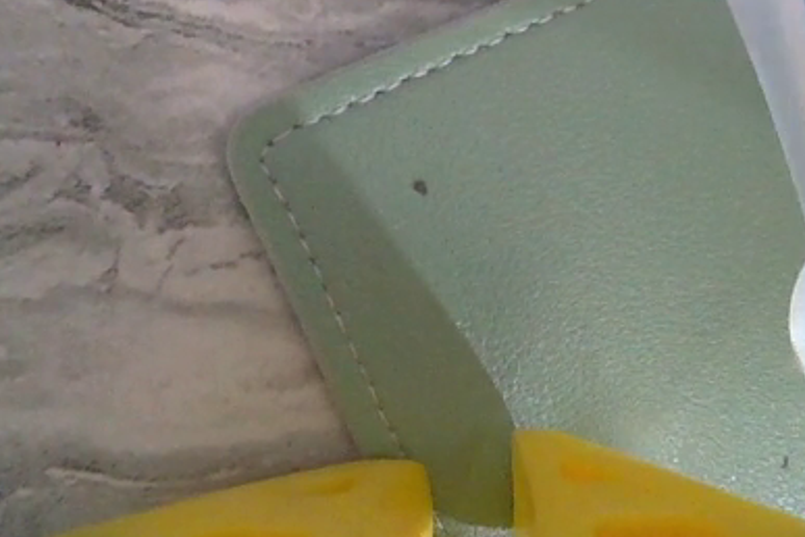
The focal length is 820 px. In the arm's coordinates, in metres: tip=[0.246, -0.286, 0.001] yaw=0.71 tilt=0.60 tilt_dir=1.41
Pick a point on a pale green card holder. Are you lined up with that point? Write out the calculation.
Pale green card holder: at (529, 217)
Going straight down, the gripper lands at: (446, 472)
Error right in the image ≈ 0.006 m
Error up in the image ≈ 0.029 m
Image right, in the arm's axes = (cos(yaw), sin(yaw)) = (cos(0.71), sin(0.71)) = (0.758, 0.652)
Image up, in the arm's axes = (-sin(yaw), cos(yaw)) = (-0.652, 0.758)
Move = error right * image right + error up * image up = 0.006 * (0.758, 0.652) + 0.029 * (-0.652, 0.758) = (-0.014, 0.026) m
Goal = tip + move = (0.246, -0.286) + (-0.014, 0.026) = (0.232, -0.260) m
Length of the move = sqrt((-0.014)^2 + 0.026^2) = 0.030 m
Lined up (within 0.02 m)? 0.030 >= 0.02, so no
